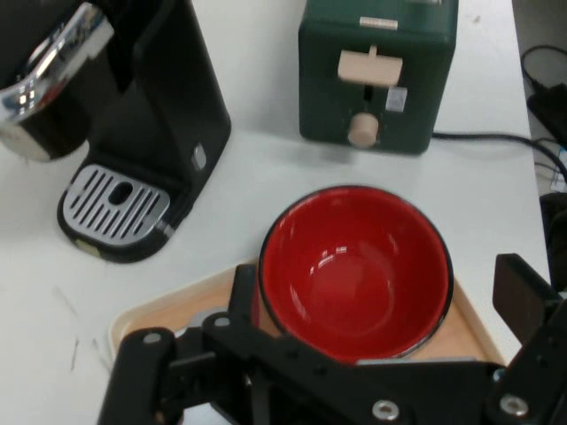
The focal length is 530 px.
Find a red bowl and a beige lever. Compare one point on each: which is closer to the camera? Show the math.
Red bowl: at (355, 272), depth ≈ 48.2 cm
Beige lever: at (359, 68), depth ≈ 42.6 cm
Depths: 42.6 < 48.2
Answer: beige lever
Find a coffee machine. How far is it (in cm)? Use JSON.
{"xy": [115, 74], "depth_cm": 38.5}
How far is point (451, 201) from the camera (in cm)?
52.7
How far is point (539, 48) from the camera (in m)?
1.396
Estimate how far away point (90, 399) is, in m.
0.454
